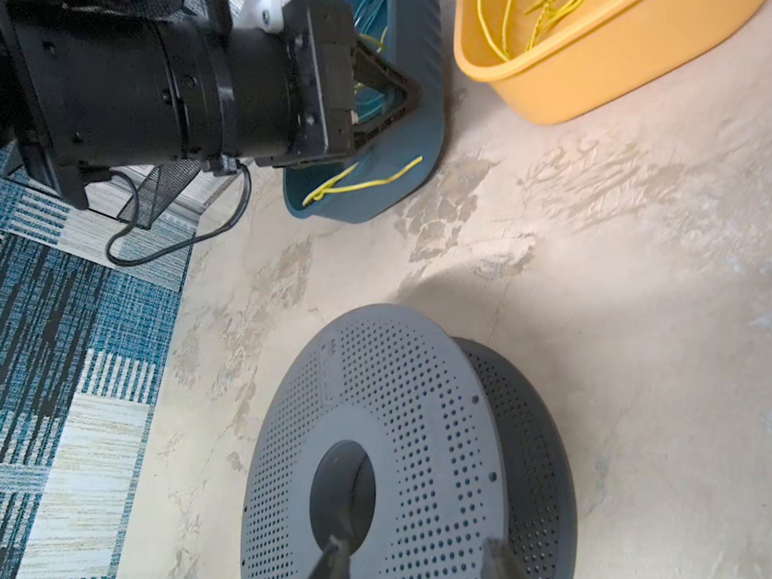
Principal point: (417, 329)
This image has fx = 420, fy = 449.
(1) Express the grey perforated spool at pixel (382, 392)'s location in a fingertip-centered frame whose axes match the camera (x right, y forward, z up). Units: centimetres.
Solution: (-1.6, 12.2, 2.1)
